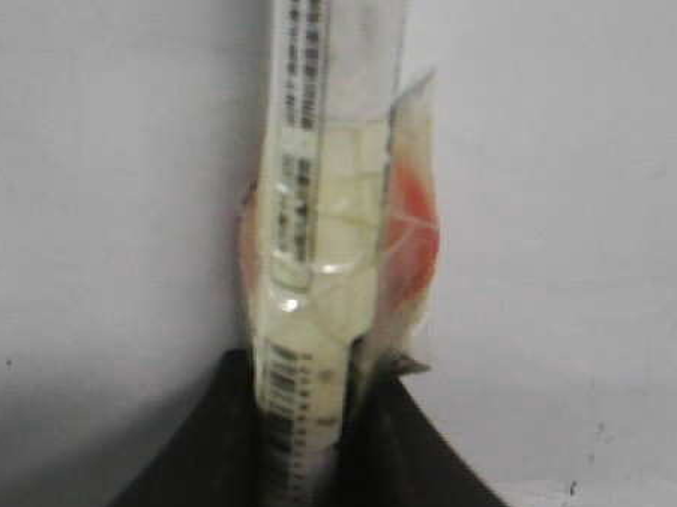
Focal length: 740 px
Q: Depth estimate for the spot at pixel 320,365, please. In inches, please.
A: 3.7
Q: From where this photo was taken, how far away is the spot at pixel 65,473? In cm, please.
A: 12.8
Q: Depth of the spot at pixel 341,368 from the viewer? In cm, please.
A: 9.5
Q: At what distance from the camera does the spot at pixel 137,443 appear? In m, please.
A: 0.127
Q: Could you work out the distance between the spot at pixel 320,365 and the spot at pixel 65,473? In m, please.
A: 0.061
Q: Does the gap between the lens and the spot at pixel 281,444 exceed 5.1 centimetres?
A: yes
